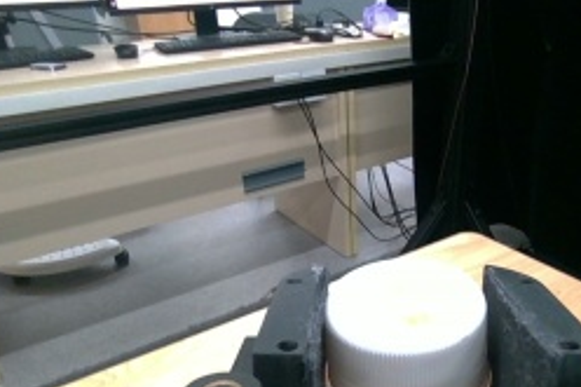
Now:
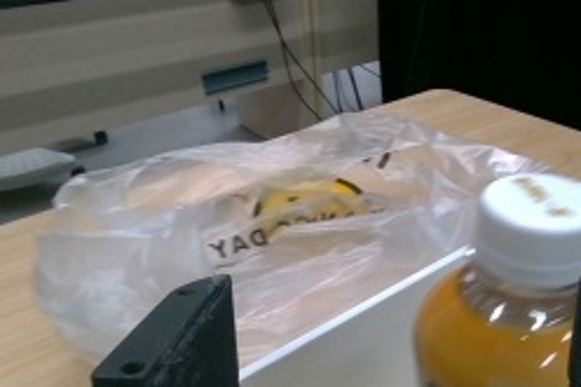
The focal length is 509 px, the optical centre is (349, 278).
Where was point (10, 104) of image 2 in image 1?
[66, 205]
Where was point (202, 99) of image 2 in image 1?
[242, 197]
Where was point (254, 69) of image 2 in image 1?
[291, 168]
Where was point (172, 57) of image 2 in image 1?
[216, 160]
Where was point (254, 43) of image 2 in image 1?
[292, 146]
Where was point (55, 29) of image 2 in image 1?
[112, 140]
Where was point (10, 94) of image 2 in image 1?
[67, 197]
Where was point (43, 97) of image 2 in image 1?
[96, 198]
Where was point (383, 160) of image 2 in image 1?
hidden
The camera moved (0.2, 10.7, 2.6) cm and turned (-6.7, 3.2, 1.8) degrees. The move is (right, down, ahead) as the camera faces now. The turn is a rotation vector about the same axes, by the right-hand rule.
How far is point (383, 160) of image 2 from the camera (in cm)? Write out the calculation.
In image 1: hidden, so can't triangulate
Estimated depth ≈ 38.8 cm
